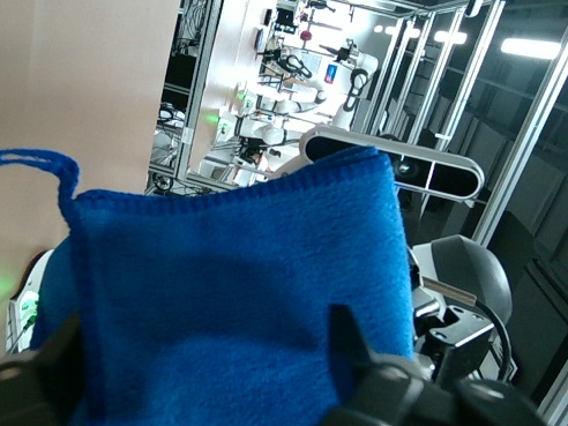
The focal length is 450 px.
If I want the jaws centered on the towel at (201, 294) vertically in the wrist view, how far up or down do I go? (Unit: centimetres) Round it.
up: 2 cm

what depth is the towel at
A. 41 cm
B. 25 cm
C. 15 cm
C.

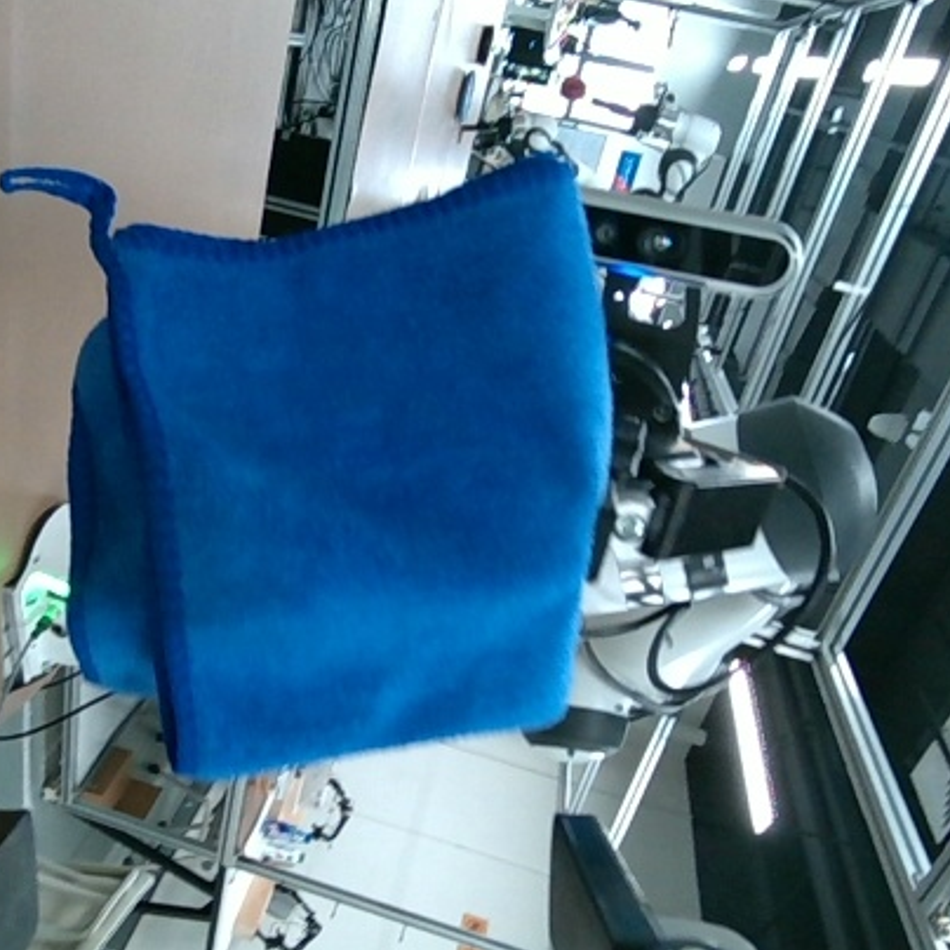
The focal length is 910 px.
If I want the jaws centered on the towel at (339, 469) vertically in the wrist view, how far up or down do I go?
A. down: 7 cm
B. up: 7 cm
B.

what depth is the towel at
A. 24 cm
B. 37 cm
A.

